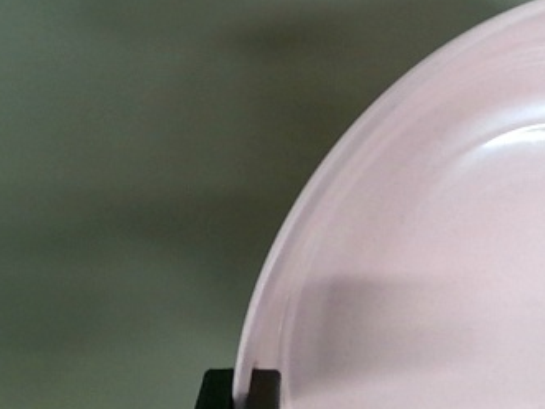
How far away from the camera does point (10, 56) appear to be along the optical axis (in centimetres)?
26.4

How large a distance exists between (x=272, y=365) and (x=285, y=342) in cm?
1.1

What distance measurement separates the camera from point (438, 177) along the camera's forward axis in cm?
26.7

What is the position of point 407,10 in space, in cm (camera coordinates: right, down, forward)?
(5.9, -8.4, 27.2)

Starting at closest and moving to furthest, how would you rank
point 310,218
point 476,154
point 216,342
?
1. point 310,218
2. point 476,154
3. point 216,342

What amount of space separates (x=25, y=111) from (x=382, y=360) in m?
0.193

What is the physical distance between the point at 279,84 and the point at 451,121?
0.253 feet

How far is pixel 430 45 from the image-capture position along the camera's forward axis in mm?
280

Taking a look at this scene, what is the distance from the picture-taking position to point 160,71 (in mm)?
273

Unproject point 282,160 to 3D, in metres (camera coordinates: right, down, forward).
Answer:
(0.005, -0.021, 0.298)

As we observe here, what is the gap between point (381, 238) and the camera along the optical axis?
10.71 inches

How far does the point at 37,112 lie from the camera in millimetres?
276

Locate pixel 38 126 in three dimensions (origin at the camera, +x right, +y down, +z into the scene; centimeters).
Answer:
(-10.2, -3.4, 27.9)

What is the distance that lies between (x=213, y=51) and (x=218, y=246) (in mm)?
96

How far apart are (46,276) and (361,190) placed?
16.1 cm

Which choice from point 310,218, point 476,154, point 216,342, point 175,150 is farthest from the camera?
point 216,342

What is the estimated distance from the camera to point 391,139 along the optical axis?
0.248 metres

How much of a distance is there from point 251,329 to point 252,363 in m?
0.014

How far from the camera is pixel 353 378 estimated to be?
28.9 cm

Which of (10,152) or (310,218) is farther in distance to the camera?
(10,152)

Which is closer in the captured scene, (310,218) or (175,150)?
(310,218)

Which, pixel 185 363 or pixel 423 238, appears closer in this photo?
pixel 423 238

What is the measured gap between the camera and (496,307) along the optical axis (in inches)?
11.51
